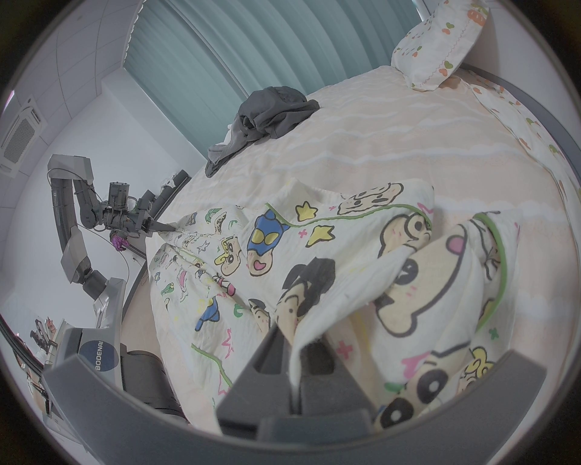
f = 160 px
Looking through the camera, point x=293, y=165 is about 0.242m away.
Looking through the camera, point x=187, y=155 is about 2.207m away.
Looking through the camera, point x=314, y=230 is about 0.136m away.
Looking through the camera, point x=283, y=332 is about 0.077m away.
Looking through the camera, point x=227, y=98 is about 1.332m away.
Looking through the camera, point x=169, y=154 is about 2.002m away.
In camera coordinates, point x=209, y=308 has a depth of 0.126m.
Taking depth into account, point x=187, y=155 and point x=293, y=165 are 2.898m apart.
